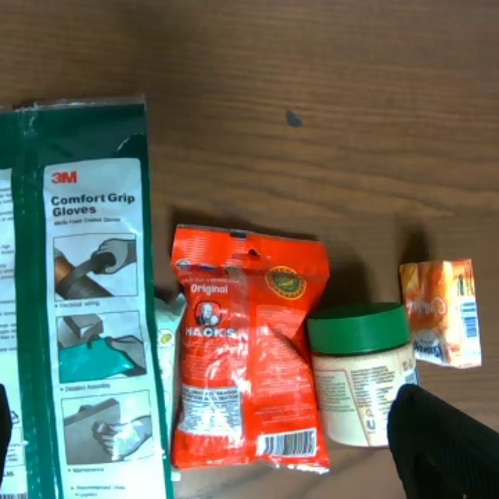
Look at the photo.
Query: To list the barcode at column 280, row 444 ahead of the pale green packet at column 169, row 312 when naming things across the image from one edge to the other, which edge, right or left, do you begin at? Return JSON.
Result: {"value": "right"}
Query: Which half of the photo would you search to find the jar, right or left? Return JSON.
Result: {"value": "right"}
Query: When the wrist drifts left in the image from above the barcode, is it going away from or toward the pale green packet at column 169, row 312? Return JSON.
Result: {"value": "toward"}
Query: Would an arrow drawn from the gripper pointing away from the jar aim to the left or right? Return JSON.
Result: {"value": "left"}
